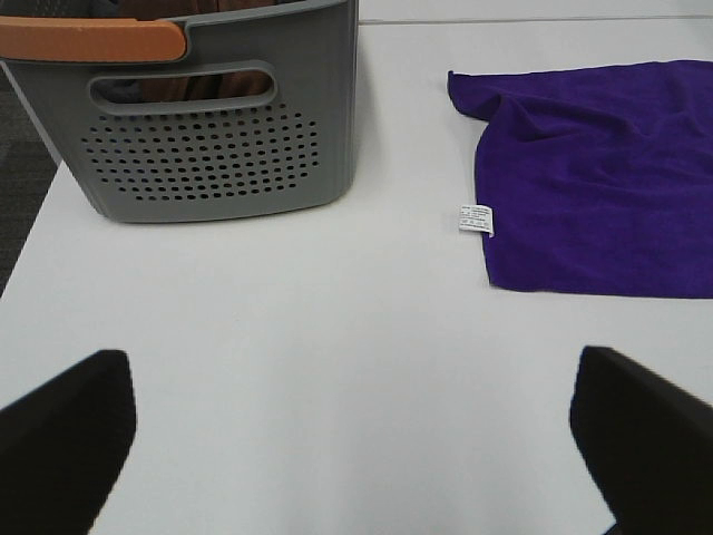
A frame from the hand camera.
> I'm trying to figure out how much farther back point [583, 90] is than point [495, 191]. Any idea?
8.6 cm.
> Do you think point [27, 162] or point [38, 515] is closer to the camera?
Point [38, 515].
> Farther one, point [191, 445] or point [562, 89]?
Point [562, 89].
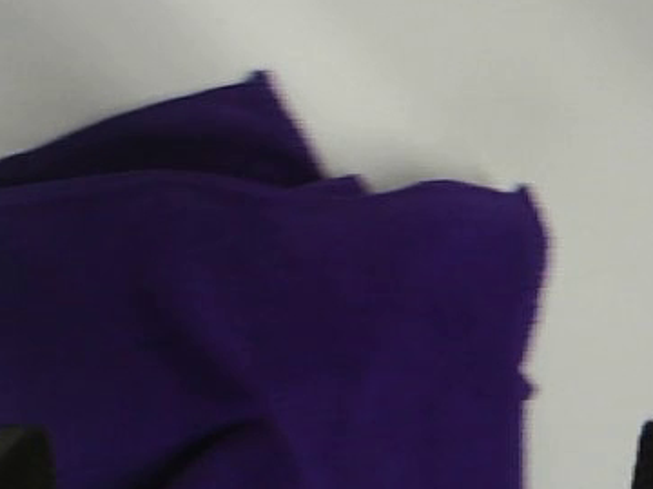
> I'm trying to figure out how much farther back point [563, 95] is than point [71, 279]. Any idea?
4.5 cm.
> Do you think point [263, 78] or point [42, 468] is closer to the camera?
Point [42, 468].
